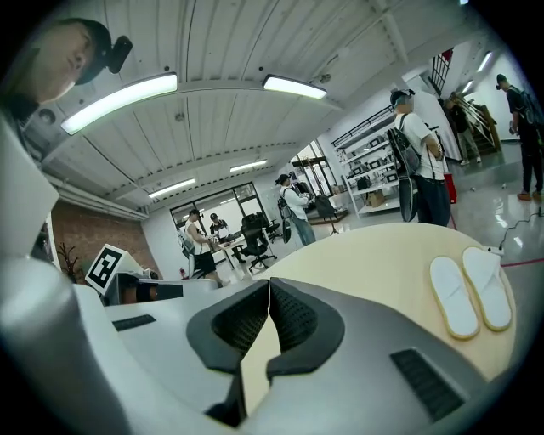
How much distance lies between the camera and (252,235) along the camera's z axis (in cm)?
253.5

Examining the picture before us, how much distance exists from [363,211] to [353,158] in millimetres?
1287

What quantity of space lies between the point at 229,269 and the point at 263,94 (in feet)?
13.177

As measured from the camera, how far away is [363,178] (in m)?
2.646

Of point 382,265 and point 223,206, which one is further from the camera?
point 223,206

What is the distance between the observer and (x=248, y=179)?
15.948 ft

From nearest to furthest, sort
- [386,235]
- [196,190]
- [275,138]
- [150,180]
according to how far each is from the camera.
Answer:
[386,235], [150,180], [275,138], [196,190]

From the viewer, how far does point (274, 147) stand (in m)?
3.792

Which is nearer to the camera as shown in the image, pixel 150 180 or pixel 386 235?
pixel 386 235

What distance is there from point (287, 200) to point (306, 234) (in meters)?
0.712

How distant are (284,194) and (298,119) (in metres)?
2.140

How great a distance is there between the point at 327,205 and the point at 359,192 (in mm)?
1248

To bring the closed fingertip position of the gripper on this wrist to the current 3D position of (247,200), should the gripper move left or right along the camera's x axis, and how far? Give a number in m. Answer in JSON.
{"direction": "left", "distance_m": 0.777}

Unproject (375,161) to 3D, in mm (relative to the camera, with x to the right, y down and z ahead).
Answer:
(2231, -1118, 2126)

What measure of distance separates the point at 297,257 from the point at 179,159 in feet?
10.048

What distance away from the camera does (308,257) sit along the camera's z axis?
714 millimetres

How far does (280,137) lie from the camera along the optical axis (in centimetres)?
340.9

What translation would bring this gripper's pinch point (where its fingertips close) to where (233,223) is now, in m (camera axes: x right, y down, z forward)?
(-1.281, 0.266, 4.469)

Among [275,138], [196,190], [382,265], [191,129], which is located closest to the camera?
[382,265]

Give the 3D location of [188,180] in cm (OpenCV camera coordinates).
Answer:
(-197.7, -83.1, 281.4)

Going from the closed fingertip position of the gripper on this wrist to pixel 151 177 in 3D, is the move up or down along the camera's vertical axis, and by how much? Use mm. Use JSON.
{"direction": "up", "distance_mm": 893}

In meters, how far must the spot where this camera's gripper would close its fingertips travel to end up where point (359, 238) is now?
0.743

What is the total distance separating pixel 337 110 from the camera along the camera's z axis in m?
2.620

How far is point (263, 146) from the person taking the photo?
360.6 cm

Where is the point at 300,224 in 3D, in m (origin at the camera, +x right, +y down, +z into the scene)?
(0.587, 0.194, 2.333)

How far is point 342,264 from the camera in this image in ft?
1.646

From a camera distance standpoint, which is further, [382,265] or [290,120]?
[290,120]
